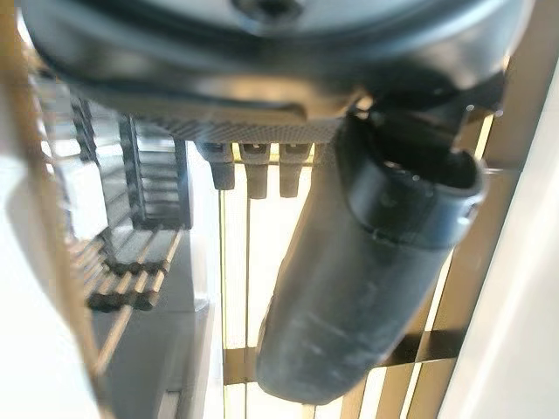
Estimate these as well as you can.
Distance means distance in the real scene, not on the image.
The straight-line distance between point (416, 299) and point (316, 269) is 1 in.
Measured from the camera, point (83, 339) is 3 in away.
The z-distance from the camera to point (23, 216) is 3 in.
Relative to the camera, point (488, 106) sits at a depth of 2 in.
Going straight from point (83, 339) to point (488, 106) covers 5 in.
